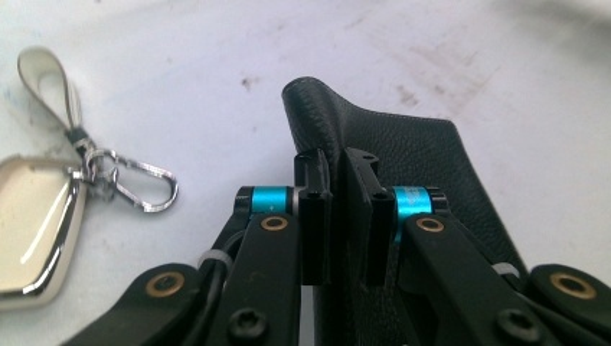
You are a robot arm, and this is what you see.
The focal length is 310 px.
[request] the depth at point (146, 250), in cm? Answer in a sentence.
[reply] Looking through the camera, point (146, 250) is about 14.4 cm away.
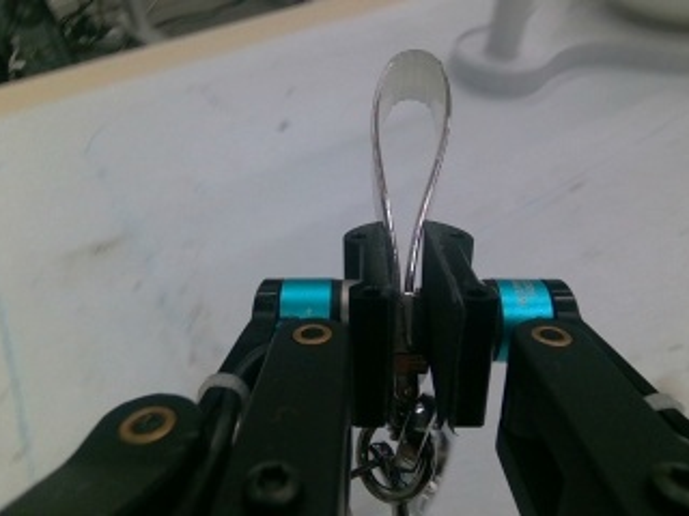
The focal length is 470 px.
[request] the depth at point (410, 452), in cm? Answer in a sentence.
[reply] Looking through the camera, point (410, 452) is about 9.6 cm away.
